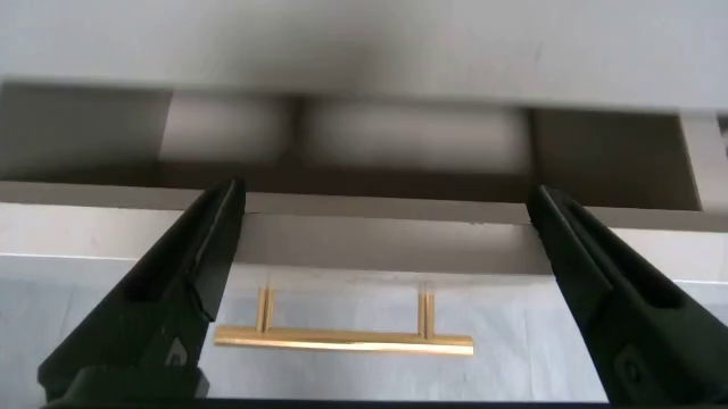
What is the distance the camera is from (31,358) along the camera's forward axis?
0.598 metres

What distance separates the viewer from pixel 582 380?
0.628m
